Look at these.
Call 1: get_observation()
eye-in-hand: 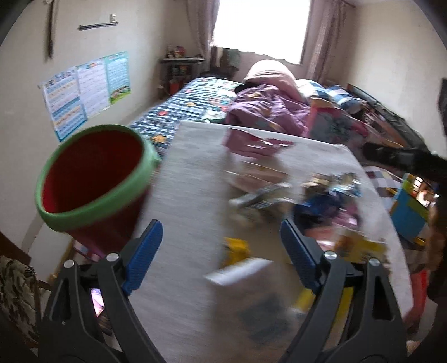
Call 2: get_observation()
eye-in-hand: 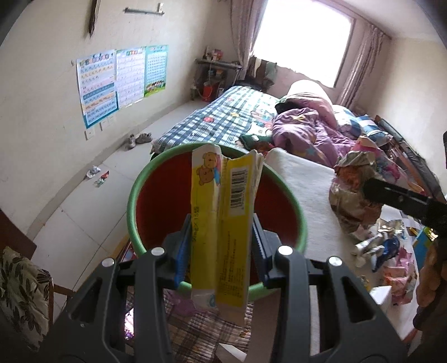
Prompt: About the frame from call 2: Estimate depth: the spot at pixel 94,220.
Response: 93.5 cm

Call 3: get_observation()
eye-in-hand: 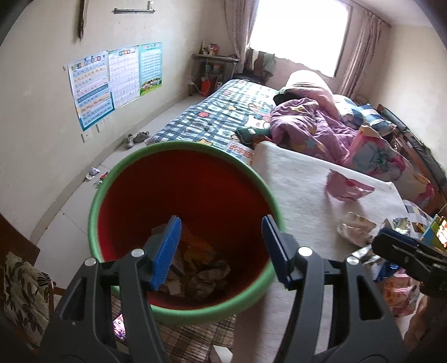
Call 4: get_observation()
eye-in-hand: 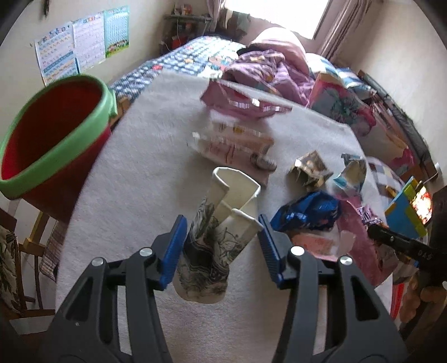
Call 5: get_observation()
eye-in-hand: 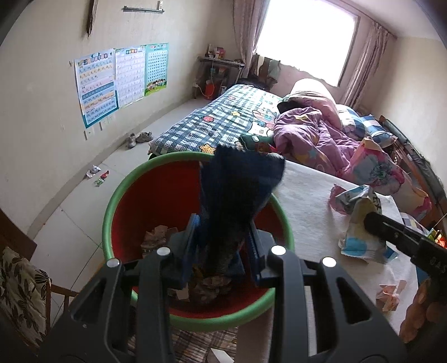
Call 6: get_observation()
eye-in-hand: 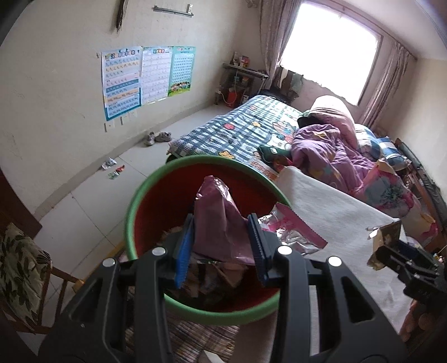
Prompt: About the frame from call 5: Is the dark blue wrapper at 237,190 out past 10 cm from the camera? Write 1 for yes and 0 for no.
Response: 0

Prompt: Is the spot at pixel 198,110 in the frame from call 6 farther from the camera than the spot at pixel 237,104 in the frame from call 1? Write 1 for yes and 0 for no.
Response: 1

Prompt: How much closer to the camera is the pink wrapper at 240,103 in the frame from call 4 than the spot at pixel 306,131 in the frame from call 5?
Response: 72.0 cm

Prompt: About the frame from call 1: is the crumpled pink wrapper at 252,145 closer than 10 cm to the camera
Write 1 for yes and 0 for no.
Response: 0

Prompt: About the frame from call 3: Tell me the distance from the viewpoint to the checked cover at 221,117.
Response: 115.3 cm

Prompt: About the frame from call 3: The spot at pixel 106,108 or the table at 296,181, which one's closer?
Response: the table at 296,181

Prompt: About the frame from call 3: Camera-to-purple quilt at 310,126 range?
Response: 97.4 cm

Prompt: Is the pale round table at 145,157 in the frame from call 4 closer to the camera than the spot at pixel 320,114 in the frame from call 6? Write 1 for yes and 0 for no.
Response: 1

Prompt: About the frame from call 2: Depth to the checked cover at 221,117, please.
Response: 124.8 cm

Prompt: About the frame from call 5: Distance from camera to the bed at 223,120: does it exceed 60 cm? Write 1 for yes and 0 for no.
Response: 1

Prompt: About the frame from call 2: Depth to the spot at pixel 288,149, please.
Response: 96.8 cm

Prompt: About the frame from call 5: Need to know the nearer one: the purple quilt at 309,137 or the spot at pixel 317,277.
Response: the spot at pixel 317,277

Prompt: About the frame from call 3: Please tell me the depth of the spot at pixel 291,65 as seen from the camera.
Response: 216.7 cm

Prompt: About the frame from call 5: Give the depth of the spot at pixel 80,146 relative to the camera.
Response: 102.8 cm

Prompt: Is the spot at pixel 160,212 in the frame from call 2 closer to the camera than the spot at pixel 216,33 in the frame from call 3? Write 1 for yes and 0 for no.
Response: 1

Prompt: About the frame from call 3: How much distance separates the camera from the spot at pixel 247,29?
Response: 185.4 cm

